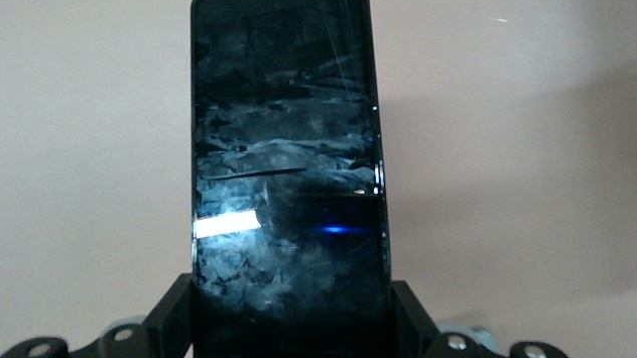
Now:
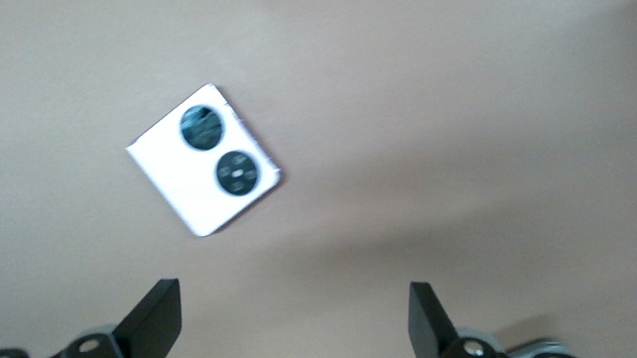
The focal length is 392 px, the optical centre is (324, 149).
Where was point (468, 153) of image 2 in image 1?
[442, 178]
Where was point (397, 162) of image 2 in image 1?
[389, 176]
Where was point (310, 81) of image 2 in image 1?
hidden
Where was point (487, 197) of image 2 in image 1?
[451, 213]
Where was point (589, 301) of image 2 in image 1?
[513, 303]
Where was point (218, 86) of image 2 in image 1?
hidden
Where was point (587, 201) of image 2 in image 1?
[522, 227]
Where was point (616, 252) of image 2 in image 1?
[537, 269]
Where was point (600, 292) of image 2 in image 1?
[522, 298]
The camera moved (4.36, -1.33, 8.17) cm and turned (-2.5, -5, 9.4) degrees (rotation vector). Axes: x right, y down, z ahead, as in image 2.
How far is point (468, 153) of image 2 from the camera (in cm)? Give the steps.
In image 1: (442, 178)
Lens distortion: small
Without the rotation = (442, 178) rotated by (2.5, 5, -9.4) degrees = (482, 138)
Shift in y = 138 − 153 = -15 px
Pixels from centre = 138 − 149 = -11 px
Depth = (focal length × move down − pixels from centre × move ahead) ÷ shift = (392 × (-1.33) − (-11) × 8.17) ÷ (-15) = (-521.36 − (-89.87)) ÷ (-15) = -431.49 ÷ (-15) = 28.8 cm
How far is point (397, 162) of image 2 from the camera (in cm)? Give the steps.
In image 1: (389, 176)
Lens distortion: small
Without the rotation = (389, 176) rotated by (2.5, 5, -9.4) degrees = (427, 145)
Shift in x = 427 − 397 = 30 px
Pixels from centre = 427 − 324 = 103 px
Depth = (focal length × move right − pixels from centre × move ahead) ÷ shift = (392 × 4.36 − 103 × 8.17) ÷ 30 = (1709.12 − 841.51) ÷ 30 = 867.61 ÷ 30 = 28.9 cm
